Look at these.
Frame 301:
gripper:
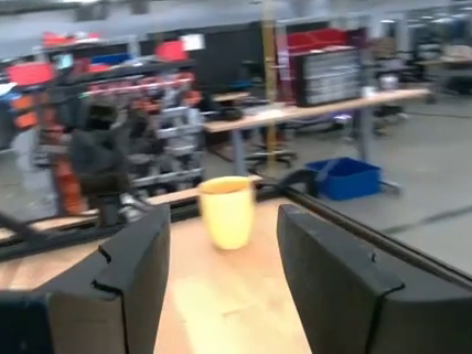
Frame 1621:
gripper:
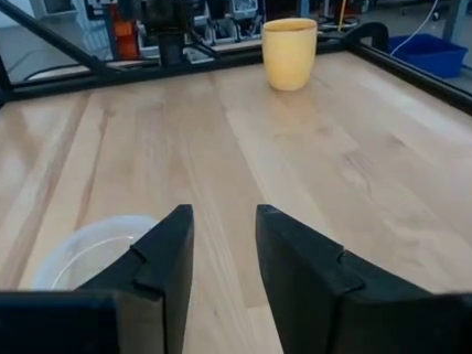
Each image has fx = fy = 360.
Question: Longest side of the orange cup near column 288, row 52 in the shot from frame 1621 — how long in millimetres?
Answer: approximately 122 mm

